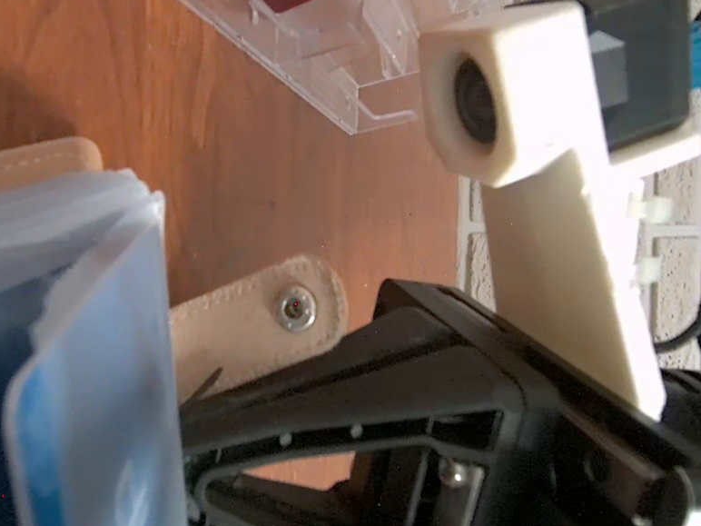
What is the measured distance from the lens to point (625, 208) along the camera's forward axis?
0.459 feet

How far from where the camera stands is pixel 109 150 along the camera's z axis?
0.394ft

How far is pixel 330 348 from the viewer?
15.6cm

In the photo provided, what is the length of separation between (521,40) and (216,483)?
11.0 centimetres

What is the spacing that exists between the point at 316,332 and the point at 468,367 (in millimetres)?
37

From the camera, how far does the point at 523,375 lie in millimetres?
143

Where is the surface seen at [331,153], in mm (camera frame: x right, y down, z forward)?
(-9, -43, 256)

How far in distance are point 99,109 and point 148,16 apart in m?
0.028

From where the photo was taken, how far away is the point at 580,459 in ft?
0.462

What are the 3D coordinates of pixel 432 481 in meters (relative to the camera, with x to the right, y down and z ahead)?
(0.018, 0.047, 0.149)

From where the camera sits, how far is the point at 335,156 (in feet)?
0.864

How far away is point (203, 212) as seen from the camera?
0.158 meters

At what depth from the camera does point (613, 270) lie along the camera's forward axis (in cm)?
13.7

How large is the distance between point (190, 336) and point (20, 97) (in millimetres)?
68

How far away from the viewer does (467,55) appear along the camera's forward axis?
12.8 centimetres

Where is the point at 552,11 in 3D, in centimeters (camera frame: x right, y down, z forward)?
(4.0, -4.8, 12.9)

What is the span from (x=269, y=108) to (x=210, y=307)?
7.4 centimetres
